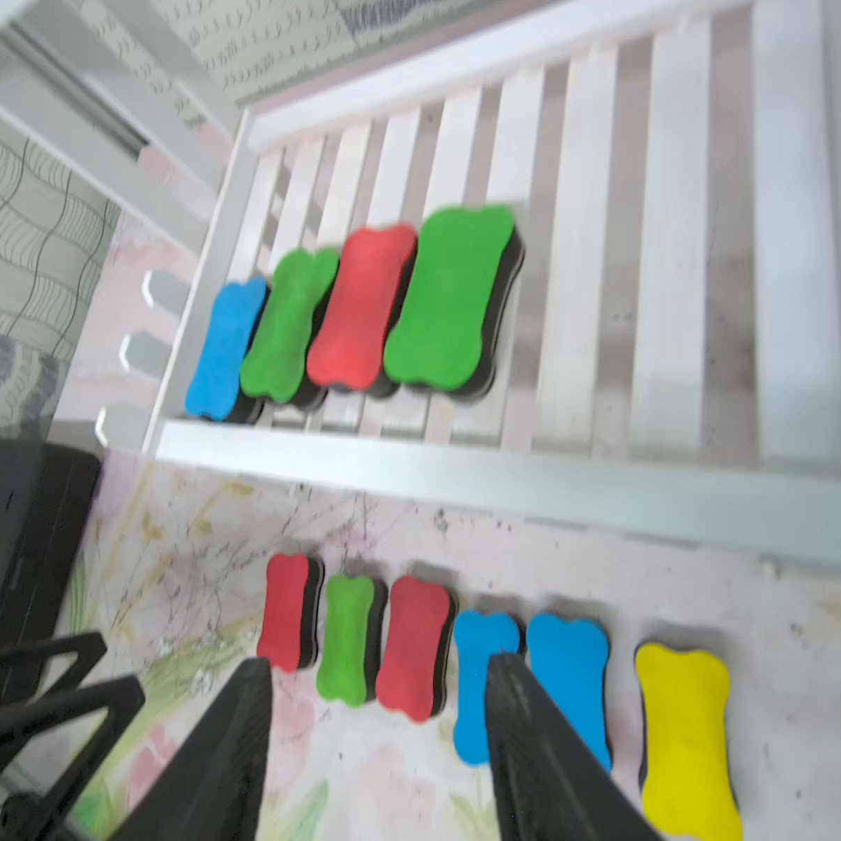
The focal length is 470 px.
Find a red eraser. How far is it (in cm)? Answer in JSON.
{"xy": [410, 685], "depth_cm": 27.4}
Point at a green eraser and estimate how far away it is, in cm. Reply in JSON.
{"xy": [303, 278], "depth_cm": 22.1}
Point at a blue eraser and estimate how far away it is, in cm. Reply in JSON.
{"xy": [569, 646], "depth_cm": 24.1}
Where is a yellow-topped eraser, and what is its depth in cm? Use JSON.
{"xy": [685, 678], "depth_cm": 21.5}
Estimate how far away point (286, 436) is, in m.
0.21
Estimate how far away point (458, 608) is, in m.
0.29
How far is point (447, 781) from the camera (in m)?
0.27
